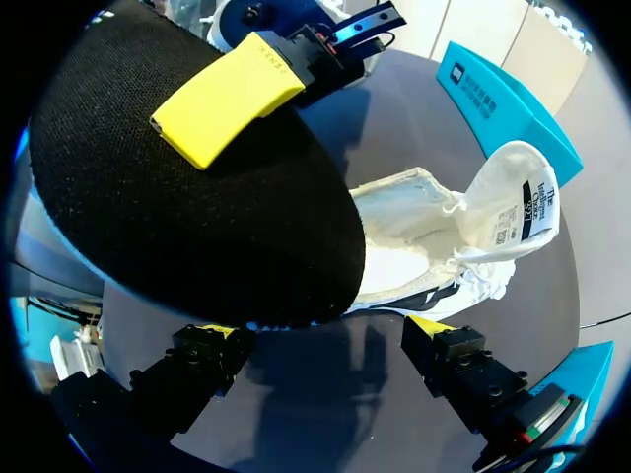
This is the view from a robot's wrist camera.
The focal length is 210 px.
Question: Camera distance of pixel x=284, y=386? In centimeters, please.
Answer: Roughly 16.1cm

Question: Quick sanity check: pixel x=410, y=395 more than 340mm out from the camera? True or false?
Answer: False

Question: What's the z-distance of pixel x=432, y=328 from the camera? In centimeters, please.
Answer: Roughly 8.6cm

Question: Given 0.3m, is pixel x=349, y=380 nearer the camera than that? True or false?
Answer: True

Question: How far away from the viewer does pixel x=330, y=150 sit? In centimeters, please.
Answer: Roughly 25.7cm

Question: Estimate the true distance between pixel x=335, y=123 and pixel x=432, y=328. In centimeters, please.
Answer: Roughly 29.6cm

